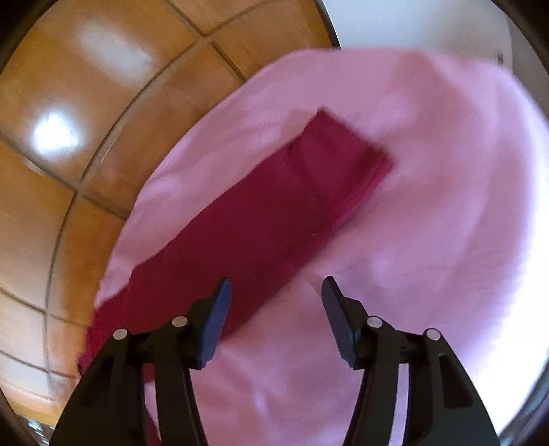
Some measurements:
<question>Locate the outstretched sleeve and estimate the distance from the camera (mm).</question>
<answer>(274,212), 196 mm</answer>
